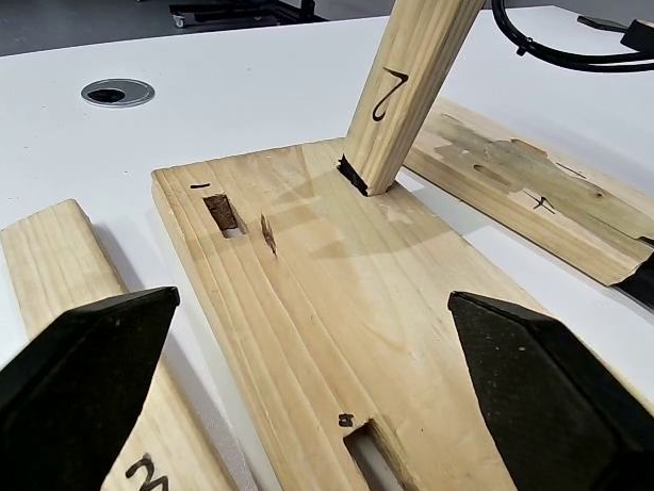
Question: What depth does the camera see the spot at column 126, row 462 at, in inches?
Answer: 3.6 in

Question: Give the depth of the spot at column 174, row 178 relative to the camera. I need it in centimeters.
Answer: 18.5 cm

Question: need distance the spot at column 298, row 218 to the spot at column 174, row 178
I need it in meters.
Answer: 0.075 m

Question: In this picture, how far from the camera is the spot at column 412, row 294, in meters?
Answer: 0.154 m

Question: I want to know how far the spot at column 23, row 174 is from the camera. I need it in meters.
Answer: 0.206 m

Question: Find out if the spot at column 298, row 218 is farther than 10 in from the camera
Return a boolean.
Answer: false

